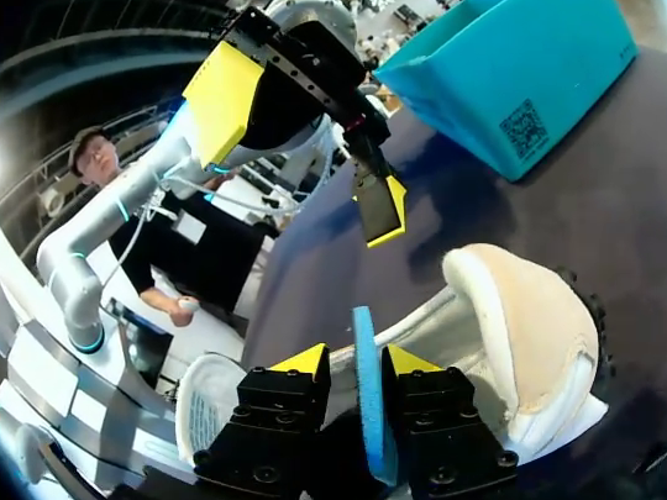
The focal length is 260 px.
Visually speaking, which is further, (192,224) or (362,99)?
(192,224)

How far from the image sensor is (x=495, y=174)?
0.225 metres

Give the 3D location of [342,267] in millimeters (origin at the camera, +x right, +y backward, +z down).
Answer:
(14, -400, 27)

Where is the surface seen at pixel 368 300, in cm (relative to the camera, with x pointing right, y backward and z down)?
(4.1, -29.8, 5.9)

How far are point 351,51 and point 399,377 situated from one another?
0.629 ft

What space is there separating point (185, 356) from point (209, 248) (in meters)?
2.164

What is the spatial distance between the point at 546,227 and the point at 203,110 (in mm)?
222

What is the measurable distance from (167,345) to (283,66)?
291.5 cm

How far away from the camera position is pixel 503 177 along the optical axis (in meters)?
0.215

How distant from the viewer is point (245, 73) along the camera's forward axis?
0.066 m

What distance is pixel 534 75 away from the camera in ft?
0.426

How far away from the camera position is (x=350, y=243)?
42.8 centimetres

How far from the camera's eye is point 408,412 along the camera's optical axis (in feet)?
0.218

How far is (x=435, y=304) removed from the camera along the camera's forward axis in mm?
108

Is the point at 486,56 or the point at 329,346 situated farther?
the point at 329,346

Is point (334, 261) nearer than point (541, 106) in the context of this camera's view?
No

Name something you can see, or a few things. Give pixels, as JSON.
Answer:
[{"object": "blue insole", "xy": [373, 430]}]

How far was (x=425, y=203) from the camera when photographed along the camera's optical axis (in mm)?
311
